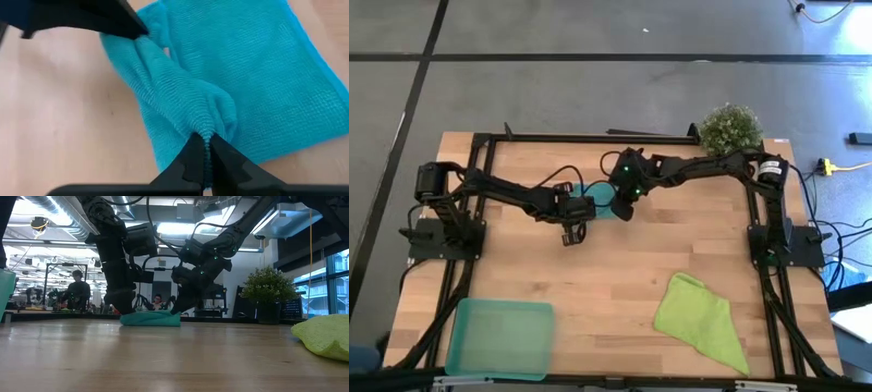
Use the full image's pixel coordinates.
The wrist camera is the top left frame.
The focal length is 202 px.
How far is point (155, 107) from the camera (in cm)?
13.5
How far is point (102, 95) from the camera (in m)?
0.174
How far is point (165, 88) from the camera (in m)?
0.130
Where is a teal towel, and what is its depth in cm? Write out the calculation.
Pixel: (256, 81)
Edge pixels: (139, 104), (314, 47)
Size in pixels = √((314 − 139)² + (104 − 47)²) = 184 px
Real size ≈ 12.3 cm
Depth = focal length × real size / size in pixels = 202 × 12.3 / 184 = 13.5 cm
